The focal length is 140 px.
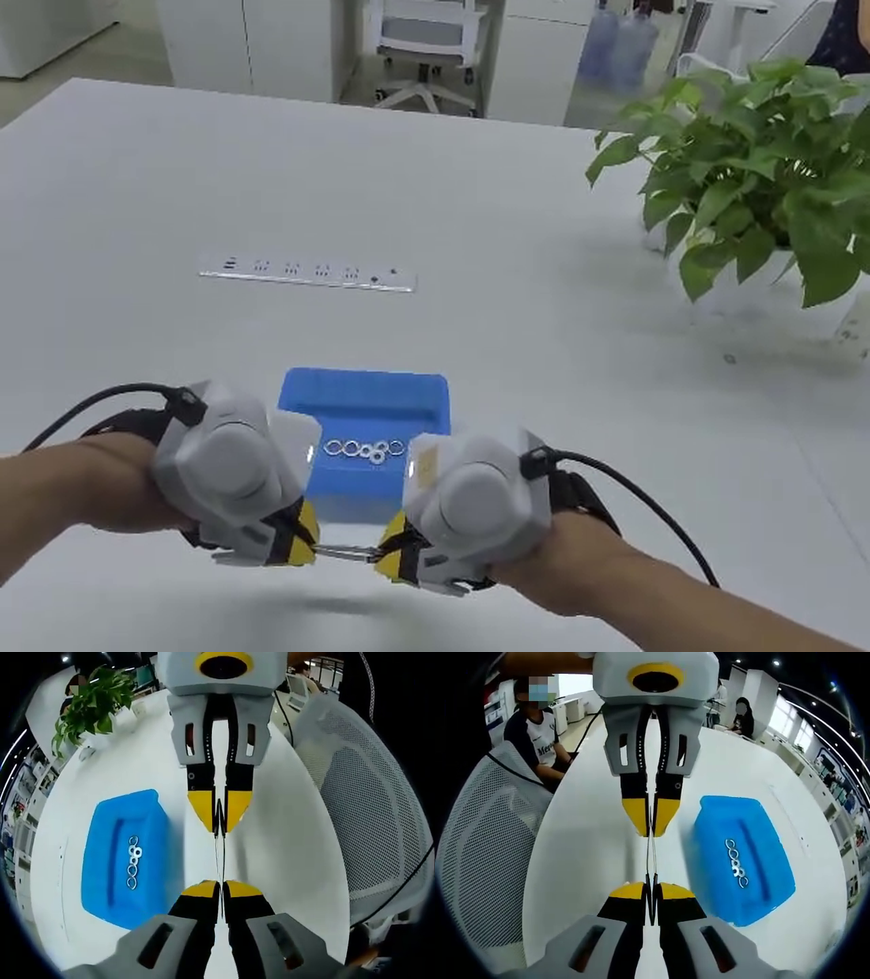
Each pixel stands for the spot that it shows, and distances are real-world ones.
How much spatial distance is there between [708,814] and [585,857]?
0.165m

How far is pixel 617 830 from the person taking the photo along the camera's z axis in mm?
200

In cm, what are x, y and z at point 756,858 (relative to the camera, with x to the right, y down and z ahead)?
(16.8, 6.5, 18.7)

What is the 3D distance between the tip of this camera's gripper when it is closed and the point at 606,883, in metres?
0.068

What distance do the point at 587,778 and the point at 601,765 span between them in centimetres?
5.1

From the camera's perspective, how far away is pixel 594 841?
0.607 ft

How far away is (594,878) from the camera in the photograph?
0.153 metres

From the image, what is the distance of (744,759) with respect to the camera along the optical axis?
0.436 metres

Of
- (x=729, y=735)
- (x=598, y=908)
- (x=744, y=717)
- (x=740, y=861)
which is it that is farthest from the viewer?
(x=744, y=717)

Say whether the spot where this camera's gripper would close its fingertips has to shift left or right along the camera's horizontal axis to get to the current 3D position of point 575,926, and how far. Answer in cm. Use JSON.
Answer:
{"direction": "left", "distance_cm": 4.0}

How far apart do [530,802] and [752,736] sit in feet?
8.345

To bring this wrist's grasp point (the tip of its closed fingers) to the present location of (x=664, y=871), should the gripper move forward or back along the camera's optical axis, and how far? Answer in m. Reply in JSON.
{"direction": "forward", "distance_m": 0.046}

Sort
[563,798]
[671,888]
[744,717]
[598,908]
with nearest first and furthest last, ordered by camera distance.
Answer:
[671,888]
[598,908]
[563,798]
[744,717]

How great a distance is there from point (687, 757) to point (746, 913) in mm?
191

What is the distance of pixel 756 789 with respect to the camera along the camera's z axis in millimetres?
317

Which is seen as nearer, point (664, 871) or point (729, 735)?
point (664, 871)

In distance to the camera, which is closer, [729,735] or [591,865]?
[591,865]

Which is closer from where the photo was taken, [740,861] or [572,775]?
[740,861]

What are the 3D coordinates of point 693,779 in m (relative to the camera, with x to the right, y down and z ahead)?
(0.086, -0.086, 0.296)

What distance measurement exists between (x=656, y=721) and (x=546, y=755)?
574 mm

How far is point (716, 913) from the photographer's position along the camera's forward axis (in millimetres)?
135

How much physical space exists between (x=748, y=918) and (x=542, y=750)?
2.775 feet

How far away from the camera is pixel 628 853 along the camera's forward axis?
18.0 cm

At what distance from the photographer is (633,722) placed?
95 millimetres

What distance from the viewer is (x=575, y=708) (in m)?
2.513

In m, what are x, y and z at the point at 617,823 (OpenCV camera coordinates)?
(-0.054, 0.008, 0.207)

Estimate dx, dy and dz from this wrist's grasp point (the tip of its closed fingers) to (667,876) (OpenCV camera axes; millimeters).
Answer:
(12, 9, 42)
